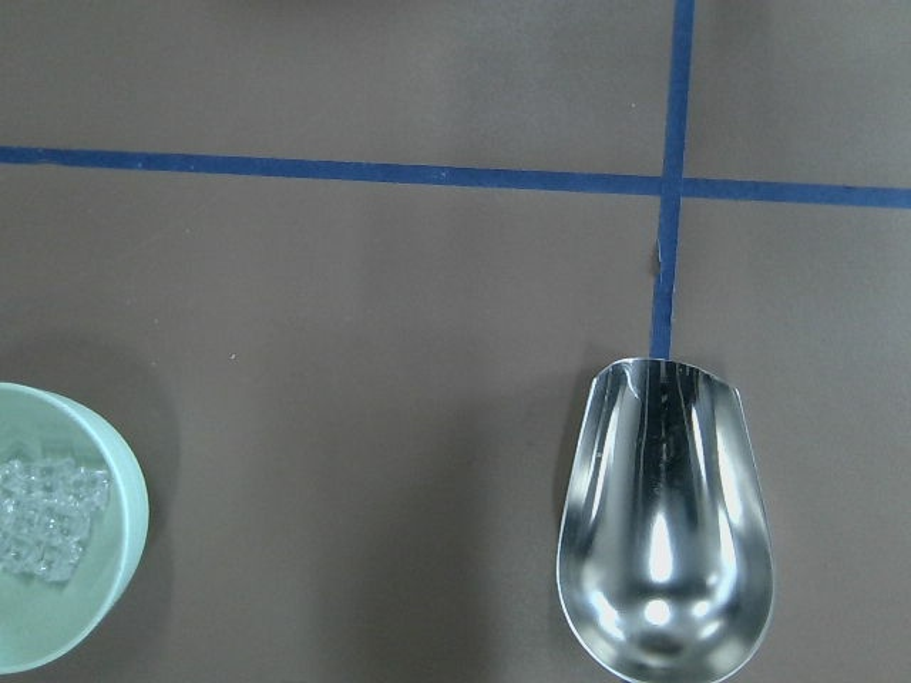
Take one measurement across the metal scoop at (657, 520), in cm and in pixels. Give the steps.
Physical span ≈ 9.4 cm
Edges: (562, 520), (765, 520)
Span in pixels = 765 - 562 = 203 px
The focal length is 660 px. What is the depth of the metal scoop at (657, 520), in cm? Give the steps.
Distance = focal length * physical span / span in pixels = 660 * 9.4 / 203 = 30.6 cm
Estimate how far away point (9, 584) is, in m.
0.352
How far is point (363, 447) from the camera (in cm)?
34.9
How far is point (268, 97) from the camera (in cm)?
35.9
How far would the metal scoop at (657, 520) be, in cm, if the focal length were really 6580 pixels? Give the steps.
Distance = focal length * physical span / span in pixels = 6580 * 9.4 / 203 = 304.7 cm
